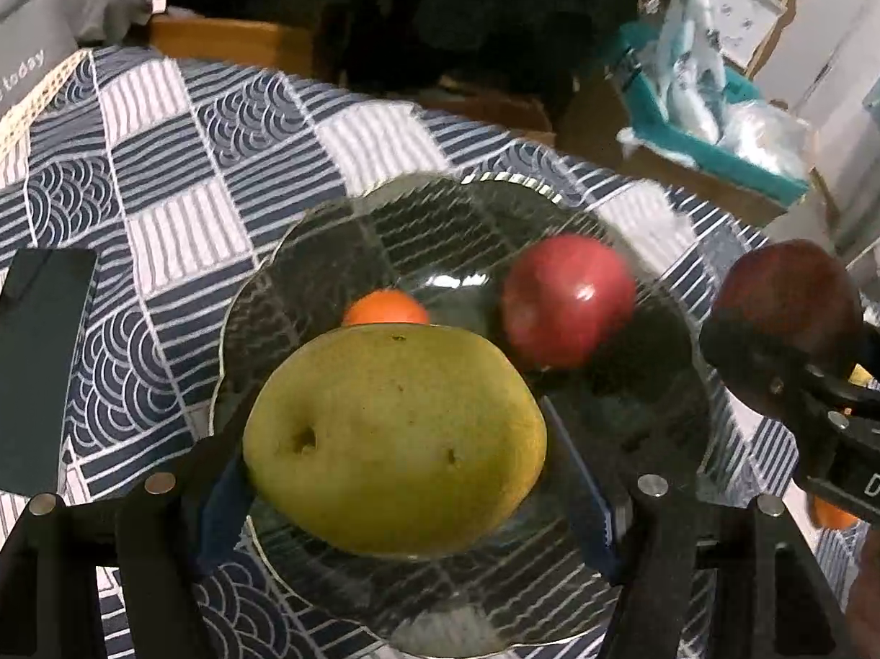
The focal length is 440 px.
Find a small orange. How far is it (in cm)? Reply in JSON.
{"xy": [385, 304], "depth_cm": 21.2}
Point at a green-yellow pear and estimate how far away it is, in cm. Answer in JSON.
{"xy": [393, 441], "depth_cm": 7.3}
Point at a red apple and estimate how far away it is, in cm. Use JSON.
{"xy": [569, 291], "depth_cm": 19.1}
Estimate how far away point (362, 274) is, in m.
0.26
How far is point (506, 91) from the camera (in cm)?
72.2
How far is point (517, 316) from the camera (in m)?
0.20
